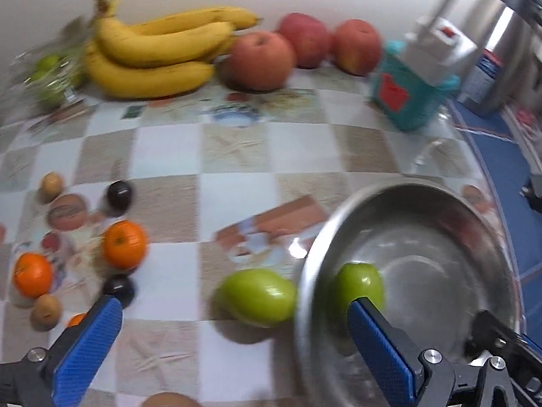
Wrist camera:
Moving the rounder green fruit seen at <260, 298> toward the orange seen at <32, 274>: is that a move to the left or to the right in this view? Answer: Left
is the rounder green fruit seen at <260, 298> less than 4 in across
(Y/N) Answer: Y
